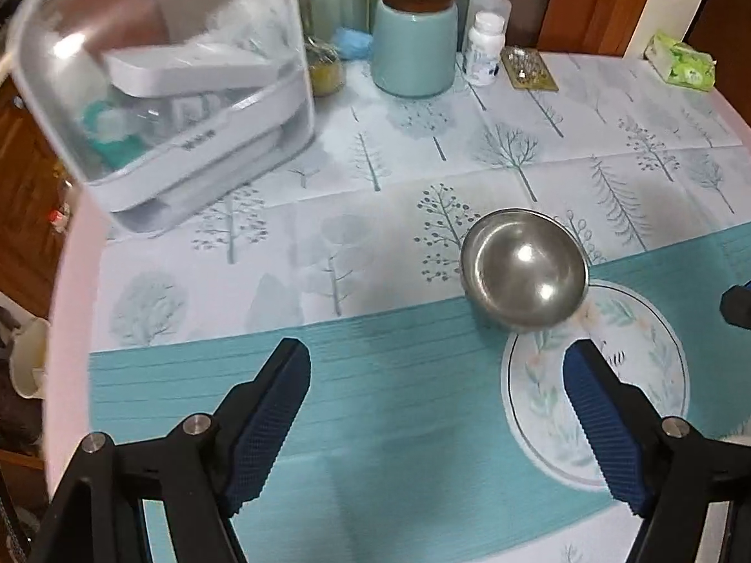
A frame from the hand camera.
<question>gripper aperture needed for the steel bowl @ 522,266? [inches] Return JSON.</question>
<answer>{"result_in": 4.3}</answer>
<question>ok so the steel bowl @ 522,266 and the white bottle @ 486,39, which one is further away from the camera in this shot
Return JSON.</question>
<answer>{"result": "white bottle"}</answer>
